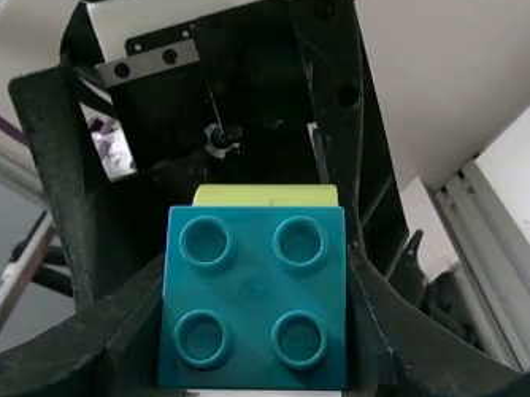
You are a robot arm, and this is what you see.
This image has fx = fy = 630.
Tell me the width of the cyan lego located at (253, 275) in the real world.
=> That'd be about 3.2 cm.
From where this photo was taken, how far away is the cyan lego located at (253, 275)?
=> About 10.8 cm.
